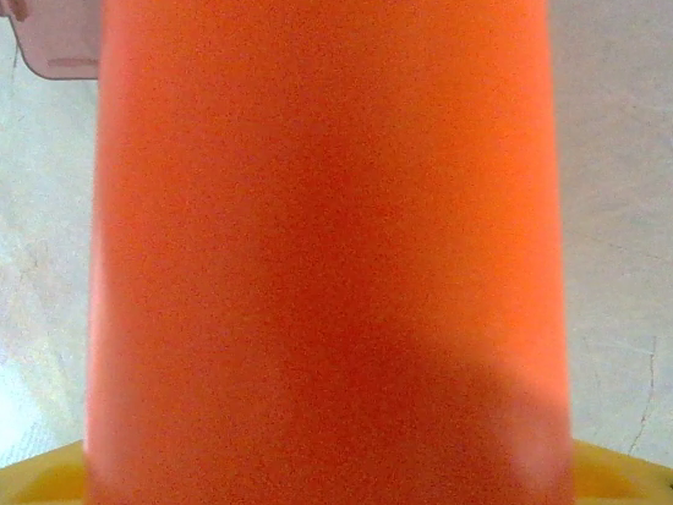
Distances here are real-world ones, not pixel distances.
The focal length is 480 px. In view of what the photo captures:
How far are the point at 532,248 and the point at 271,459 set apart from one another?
35 millimetres

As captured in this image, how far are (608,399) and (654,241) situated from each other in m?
0.05

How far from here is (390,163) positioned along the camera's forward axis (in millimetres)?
48

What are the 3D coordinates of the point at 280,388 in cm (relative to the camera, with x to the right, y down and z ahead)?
(-0.5, 1.3, 4.7)

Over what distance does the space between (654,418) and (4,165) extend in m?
0.22

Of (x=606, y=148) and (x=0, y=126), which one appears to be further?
(x=0, y=126)

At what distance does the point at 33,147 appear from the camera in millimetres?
155

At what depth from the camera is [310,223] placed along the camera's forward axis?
48 mm

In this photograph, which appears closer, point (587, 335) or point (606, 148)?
point (606, 148)

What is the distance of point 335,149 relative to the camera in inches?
1.89

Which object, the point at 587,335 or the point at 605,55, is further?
the point at 587,335

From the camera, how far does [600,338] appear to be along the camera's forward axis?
11.9 cm

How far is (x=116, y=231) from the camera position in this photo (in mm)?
53

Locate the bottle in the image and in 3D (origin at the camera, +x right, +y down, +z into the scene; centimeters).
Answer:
(326, 204), at (-0.1, -0.5, 4.8)

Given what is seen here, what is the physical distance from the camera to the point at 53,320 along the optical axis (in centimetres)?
21.7

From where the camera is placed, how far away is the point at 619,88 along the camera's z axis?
0.09 meters

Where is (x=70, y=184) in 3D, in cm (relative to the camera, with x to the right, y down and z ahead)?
(-9.0, -2.3, 15.9)
